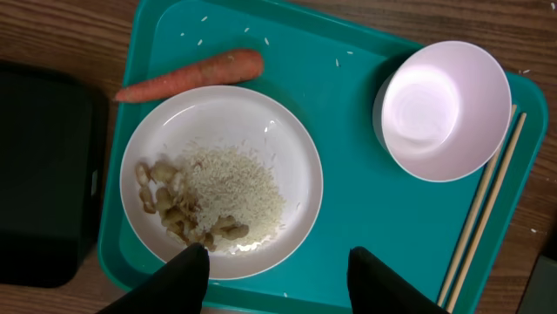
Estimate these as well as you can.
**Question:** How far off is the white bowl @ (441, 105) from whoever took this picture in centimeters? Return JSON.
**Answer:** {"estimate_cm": 28.4}

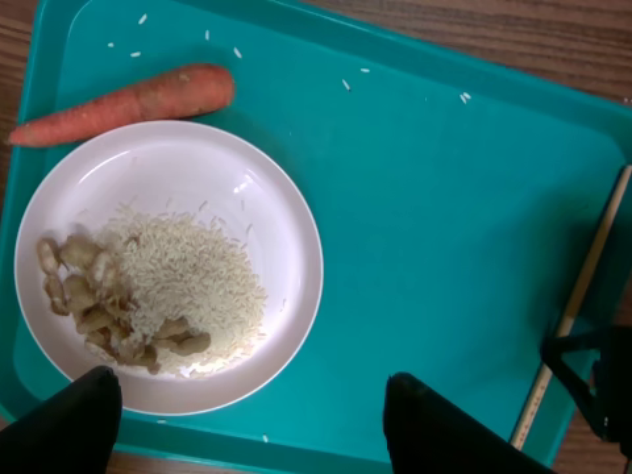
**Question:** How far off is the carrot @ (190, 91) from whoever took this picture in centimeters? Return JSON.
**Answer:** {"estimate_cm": 23.4}

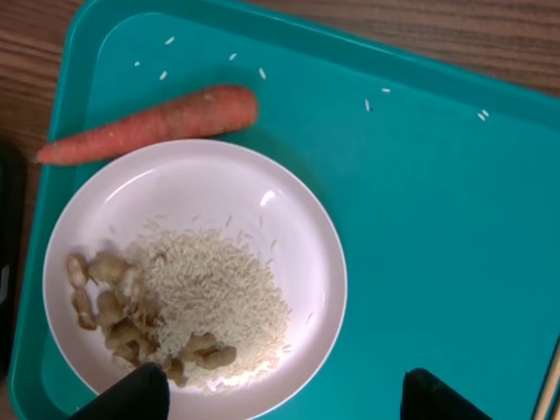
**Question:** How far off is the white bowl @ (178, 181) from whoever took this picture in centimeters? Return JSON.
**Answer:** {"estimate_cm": 26.3}

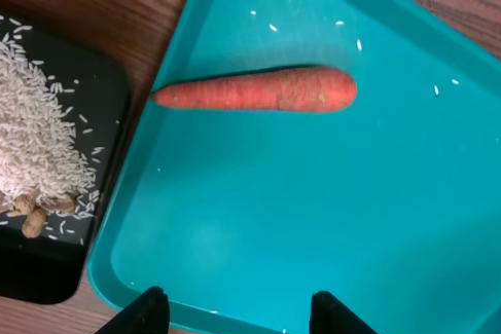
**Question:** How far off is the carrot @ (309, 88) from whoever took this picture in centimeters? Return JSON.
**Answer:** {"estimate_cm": 20.4}

